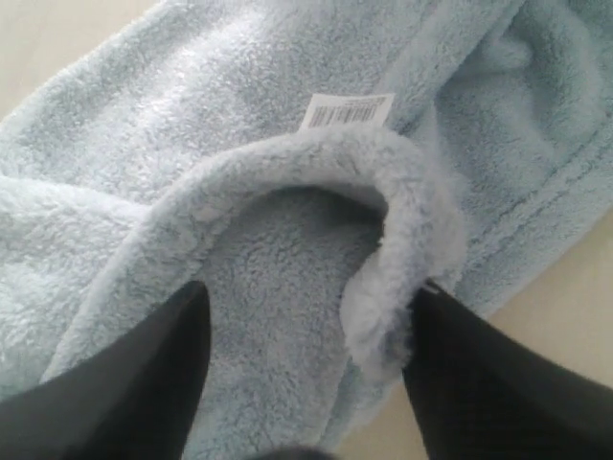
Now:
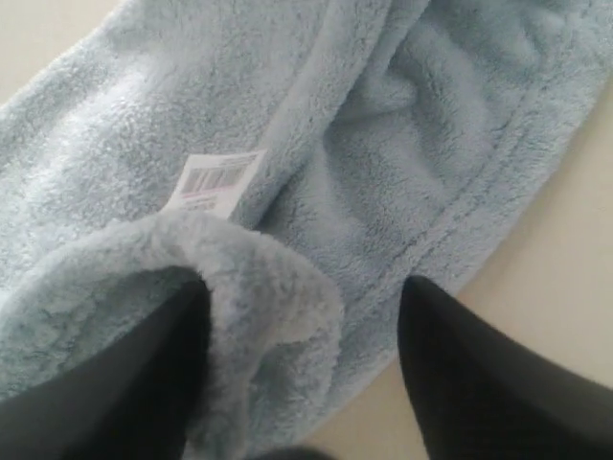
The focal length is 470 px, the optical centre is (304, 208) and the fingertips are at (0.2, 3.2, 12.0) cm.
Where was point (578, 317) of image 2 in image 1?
out of view
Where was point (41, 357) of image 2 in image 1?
[178, 265]
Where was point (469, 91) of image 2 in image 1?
[587, 58]
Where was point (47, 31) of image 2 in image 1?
out of view
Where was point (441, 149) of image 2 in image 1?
[555, 111]
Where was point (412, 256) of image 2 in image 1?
[521, 214]
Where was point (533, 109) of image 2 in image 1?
out of view
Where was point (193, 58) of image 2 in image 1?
[315, 1]
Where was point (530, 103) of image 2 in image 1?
out of view
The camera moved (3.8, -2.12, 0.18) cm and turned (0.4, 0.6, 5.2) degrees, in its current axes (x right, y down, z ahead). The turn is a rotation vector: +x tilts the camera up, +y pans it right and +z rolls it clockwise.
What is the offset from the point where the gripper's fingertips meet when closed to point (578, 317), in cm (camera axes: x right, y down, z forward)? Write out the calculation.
Match in image 1: out of view, so can't triangulate
Estimated depth ≈ 17.1 cm
Right of the camera = (x - centre x) * depth / focal length = (578 - 304) * 17.1 / 470 = 10.0 cm
Down from the camera = (y - centre y) * depth / focal length = (317 - 208) * 17.1 / 470 = 4.0 cm
From the fingertips = (right, down, depth) - fingertips = (10.0, 4.0, 17.1) - (0.2, 3.2, 12.0) = (9.8, 0.8, 5.1) cm
Would closing now pinch that exact spot? no
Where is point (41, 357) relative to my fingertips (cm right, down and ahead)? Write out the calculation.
Match in image 1: (178, 265)
Lens distortion: small
Without the rotation = (178, 265) rotated by (-0.4, -0.6, -5.2) degrees = (178, 280)
Shift in x = 178 - 41 = 137 px
Pixels from centre = 178 - 304 = -126 px
Depth = (focal length * move right - pixels from centre * move ahead) / shift = (470 * 3.8 - (-126) * 0.18) / 137 = (1786 - (-22.68)) / 137 = 1808.68 / 137 = 13.2 cm
Right of the camera = (x - centre x) * depth / focal length = (41 - 304) * 13.2 / 470 = -7.4 cm
Down from the camera = (y - centre y) * depth / focal length = (357 - 208) * 13.2 / 470 = 4.2 cm
From the fingertips = (right, down, depth) - fingertips = (-7.4, 4.2, 13.2) - (0.2, 3.2, 12.0) = (-7.6, 1.0, 1.2) cm
Would closing now pinch that exact spot? no
